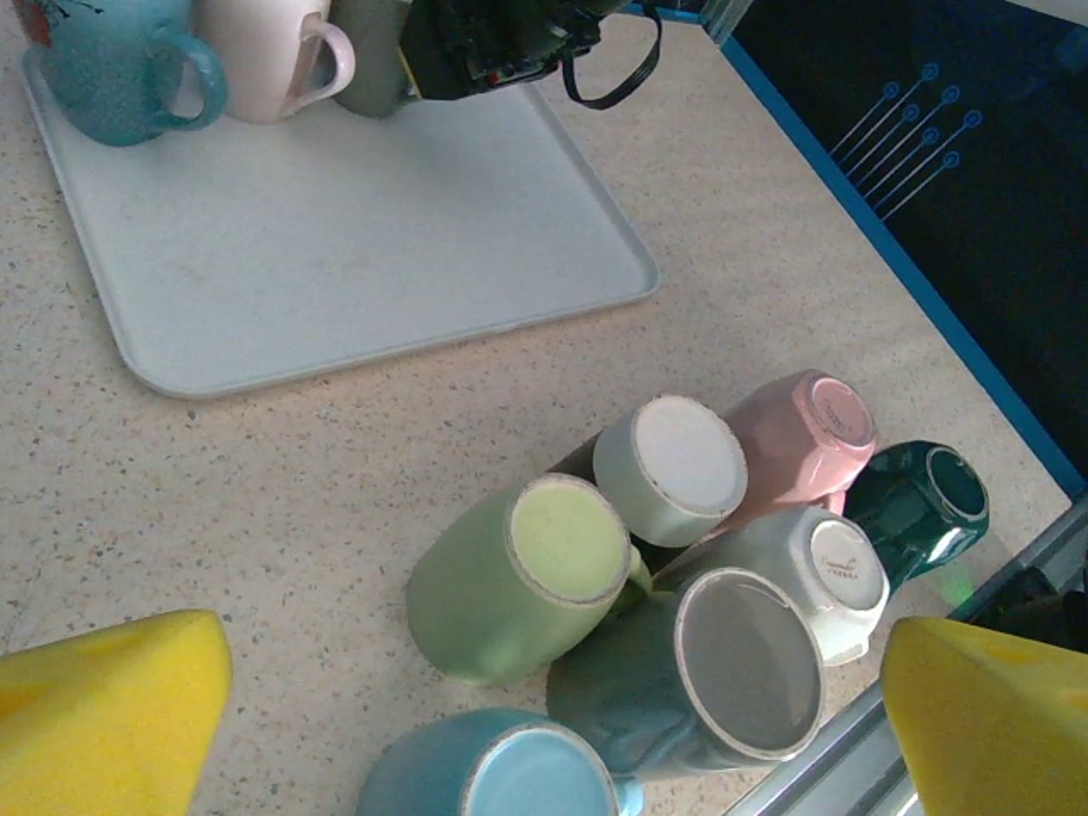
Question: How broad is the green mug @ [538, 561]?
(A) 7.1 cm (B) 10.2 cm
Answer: A

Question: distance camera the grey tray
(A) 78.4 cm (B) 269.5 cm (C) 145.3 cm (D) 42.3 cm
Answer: D

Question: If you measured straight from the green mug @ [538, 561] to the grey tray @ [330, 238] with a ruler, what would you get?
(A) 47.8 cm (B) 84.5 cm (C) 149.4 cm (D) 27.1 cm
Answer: D

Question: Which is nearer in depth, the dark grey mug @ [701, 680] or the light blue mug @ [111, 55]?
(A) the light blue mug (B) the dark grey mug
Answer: B

